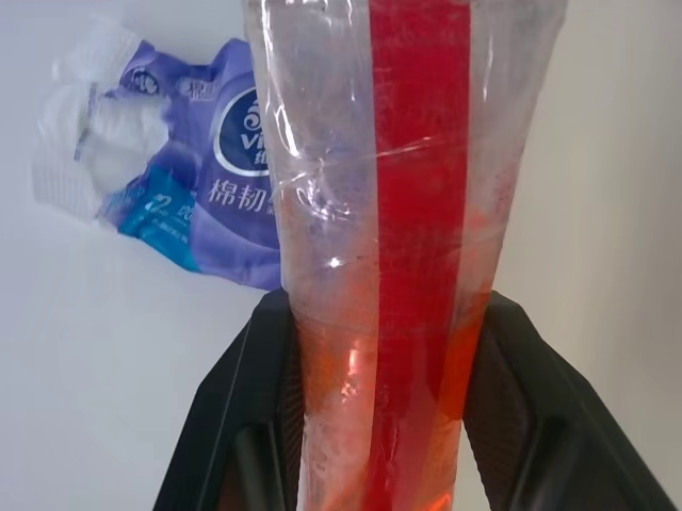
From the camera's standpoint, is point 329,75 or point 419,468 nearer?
point 329,75

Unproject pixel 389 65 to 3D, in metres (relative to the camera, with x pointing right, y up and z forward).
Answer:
(0.006, 0.027, 0.058)

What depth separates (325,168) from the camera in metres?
0.07

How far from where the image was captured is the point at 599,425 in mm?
63

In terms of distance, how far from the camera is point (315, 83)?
62 millimetres

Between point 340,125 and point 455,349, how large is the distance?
42mm

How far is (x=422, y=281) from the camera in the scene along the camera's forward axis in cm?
6.6

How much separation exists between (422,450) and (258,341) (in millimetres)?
39

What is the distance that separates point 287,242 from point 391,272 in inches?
0.78

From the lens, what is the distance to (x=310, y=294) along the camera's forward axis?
72 millimetres

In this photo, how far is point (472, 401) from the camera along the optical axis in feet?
0.26

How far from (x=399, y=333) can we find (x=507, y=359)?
1.7cm

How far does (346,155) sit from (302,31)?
0.063 ft

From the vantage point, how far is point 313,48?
0.200 ft

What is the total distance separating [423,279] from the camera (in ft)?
0.21

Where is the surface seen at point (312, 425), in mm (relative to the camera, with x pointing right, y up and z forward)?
(-6, -33, 83)

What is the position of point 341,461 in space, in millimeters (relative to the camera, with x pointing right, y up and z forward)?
(0, -40, 83)

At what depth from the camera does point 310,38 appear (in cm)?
6.1

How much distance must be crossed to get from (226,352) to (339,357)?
0.062 feet
